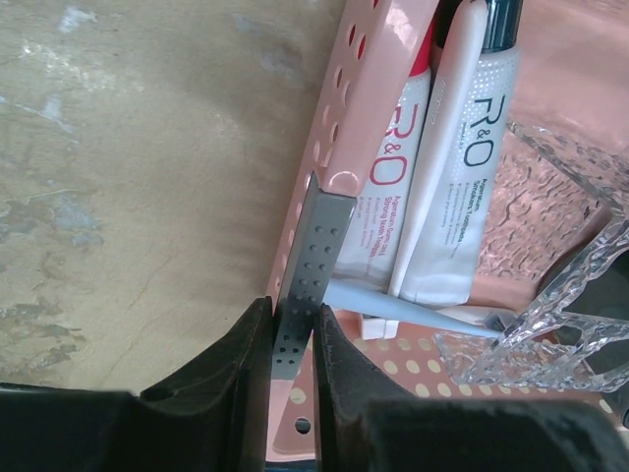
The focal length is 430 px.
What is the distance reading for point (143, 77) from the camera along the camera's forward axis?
16.3 cm

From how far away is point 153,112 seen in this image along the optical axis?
172 mm

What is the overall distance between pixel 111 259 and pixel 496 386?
205mm

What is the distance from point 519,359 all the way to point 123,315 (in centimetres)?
21.5

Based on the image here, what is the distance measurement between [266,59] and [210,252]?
0.344 ft

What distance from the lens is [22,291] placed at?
0.22 metres

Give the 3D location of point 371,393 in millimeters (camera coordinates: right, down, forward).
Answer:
(10, 28, 74)

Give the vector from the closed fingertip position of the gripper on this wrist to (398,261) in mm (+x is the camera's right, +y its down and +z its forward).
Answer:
(48, -13, 59)

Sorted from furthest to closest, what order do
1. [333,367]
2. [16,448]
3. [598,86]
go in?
[598,86]
[333,367]
[16,448]

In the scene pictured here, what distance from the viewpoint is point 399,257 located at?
8.09 inches

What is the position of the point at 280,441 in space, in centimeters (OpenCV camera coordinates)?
(-1.6, 9.4, 19.4)

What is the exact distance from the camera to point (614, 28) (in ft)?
0.58

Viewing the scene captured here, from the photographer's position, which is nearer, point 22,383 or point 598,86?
point 598,86

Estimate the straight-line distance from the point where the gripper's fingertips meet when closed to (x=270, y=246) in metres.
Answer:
0.09

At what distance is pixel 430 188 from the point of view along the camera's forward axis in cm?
17.3

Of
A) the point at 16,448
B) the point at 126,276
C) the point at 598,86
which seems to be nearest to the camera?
the point at 16,448

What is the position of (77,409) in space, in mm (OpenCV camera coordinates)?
(-18, 13, 32)

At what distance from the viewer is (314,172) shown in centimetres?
11.2

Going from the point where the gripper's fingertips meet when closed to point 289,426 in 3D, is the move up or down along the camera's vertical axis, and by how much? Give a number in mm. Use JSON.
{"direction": "down", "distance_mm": 65}

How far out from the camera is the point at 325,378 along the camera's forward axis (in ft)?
0.27

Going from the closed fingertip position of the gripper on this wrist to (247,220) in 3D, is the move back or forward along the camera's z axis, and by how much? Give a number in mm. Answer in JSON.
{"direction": "forward", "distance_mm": 68}

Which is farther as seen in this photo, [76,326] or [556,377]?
[76,326]

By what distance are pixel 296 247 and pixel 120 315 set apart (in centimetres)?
16.9

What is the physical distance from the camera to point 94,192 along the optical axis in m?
0.19

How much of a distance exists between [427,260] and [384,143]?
74 millimetres

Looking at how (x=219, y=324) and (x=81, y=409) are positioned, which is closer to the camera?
(x=81, y=409)

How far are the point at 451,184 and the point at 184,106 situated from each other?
11.4 centimetres
